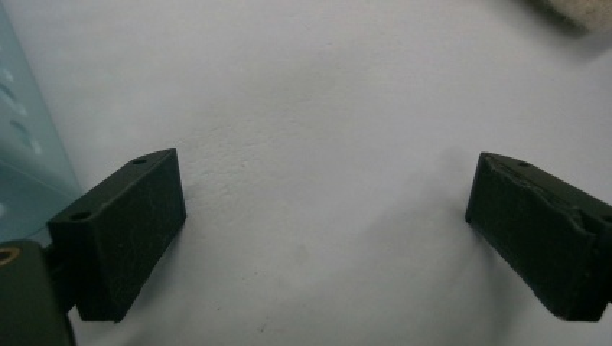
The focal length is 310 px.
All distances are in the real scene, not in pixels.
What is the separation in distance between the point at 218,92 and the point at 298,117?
0.105 ft

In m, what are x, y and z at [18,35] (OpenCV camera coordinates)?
(-0.118, -0.056, 0.128)

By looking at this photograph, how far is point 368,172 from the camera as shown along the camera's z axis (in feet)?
0.350

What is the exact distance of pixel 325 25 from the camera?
0.449 ft

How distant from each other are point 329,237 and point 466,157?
5.8 centimetres

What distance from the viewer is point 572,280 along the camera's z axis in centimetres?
6.1

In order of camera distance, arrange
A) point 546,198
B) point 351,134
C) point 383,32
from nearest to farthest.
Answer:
point 546,198 → point 351,134 → point 383,32

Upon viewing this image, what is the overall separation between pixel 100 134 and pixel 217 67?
49 mm

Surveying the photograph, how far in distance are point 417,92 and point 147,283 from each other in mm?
115

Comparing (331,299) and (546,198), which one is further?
(331,299)

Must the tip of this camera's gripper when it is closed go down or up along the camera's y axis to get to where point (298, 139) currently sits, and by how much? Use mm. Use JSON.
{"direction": "up", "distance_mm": 19}

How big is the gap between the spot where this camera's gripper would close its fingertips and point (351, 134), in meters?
0.021

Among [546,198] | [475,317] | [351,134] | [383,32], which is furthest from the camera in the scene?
[383,32]

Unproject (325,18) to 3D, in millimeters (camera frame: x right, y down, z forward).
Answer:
(9, -69, 139)

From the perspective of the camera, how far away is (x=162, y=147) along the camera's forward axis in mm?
108

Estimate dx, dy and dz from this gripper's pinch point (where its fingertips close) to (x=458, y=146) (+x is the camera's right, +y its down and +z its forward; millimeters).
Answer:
(45, -16, 0)

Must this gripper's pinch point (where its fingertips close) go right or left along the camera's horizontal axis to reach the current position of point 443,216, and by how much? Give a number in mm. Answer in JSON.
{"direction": "right", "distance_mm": 34}

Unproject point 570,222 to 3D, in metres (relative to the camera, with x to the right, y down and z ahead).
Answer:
(0.052, 0.010, 0.061)

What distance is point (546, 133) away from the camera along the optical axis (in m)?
0.117

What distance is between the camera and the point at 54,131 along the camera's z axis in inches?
4.16

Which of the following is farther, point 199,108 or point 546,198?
point 199,108

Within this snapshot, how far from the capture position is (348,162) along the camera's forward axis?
0.354 ft

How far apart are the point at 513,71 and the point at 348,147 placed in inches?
3.23

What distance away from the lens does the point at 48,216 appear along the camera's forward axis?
0.284 feet

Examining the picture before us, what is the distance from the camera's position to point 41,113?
0.104 metres

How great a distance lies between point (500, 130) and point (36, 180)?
14.8 cm

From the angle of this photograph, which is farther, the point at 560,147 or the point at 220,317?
the point at 560,147
